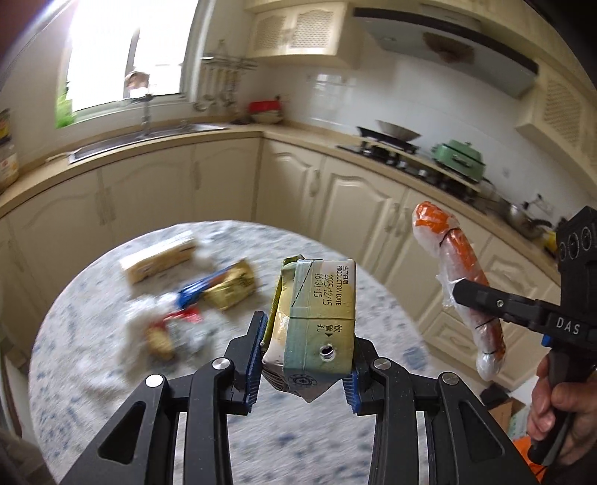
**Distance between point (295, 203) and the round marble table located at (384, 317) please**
about 1.081m

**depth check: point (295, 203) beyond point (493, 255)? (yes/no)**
yes

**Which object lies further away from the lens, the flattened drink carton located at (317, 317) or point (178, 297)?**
point (178, 297)

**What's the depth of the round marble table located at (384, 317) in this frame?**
about 0.375m

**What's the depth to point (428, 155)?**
about 1.241m

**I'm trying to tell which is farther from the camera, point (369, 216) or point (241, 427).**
point (369, 216)

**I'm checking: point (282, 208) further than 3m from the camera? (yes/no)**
no

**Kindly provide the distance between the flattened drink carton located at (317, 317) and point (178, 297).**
about 0.243m

